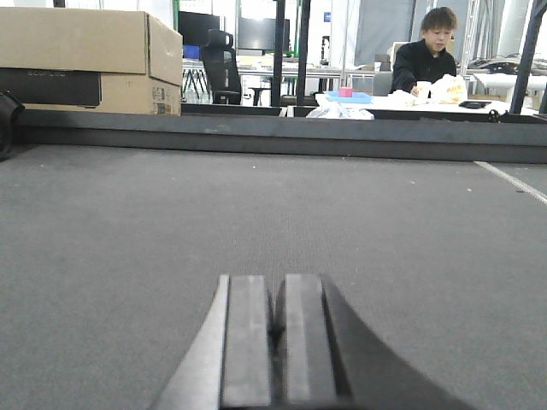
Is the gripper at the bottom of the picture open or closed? The gripper appears to be closed, with its fingers close together.
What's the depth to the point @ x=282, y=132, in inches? 36.2 in
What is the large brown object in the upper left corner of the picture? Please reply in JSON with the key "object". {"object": "cardboard box"}
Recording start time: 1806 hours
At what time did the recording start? 1806 hours
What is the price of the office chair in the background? The price of the office chair cannot be determined from the photo.
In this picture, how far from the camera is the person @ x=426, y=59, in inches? 91.9 in
